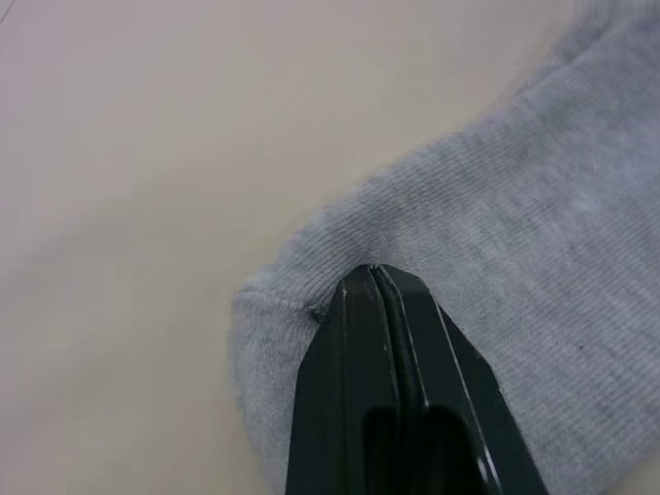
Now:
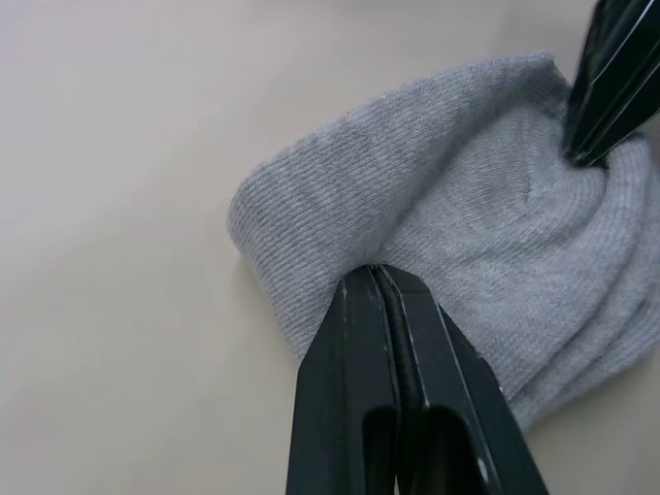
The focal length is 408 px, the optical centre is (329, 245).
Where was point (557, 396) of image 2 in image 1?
out of view
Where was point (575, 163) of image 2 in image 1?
out of view
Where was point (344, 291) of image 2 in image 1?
on the gripper
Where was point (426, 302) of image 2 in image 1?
on the gripper
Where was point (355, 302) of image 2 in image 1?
on the gripper
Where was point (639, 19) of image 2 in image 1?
out of view
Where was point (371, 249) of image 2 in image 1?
moved
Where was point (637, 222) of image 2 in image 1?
out of view
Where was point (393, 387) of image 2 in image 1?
on the gripper
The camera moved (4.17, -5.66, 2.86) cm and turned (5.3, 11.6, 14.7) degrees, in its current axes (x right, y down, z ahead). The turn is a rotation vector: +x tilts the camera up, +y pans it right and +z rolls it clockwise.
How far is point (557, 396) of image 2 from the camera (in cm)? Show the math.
Match in image 1: out of view, so can't triangulate
Estimated depth ≈ 8.9 cm
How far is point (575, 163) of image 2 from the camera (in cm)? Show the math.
Match in image 1: out of view, so can't triangulate
Estimated depth ≈ 11.7 cm
